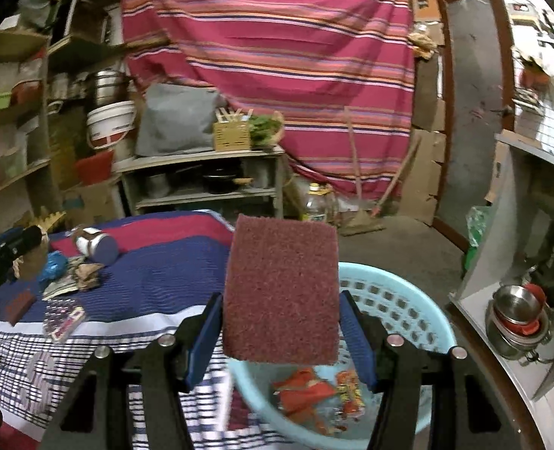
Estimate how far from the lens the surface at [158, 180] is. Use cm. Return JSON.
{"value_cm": 102.4}
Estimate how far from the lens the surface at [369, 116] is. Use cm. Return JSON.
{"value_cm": 133.8}
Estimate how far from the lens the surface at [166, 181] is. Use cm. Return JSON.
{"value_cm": 104.8}
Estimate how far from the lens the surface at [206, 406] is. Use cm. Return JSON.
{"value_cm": 14.8}
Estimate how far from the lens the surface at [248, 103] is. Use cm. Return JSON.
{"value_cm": 118.9}
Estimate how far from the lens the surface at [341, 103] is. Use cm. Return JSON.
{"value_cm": 129.8}
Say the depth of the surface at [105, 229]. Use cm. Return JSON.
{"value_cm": 43.8}
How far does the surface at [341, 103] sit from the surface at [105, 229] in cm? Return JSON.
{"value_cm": 140.8}
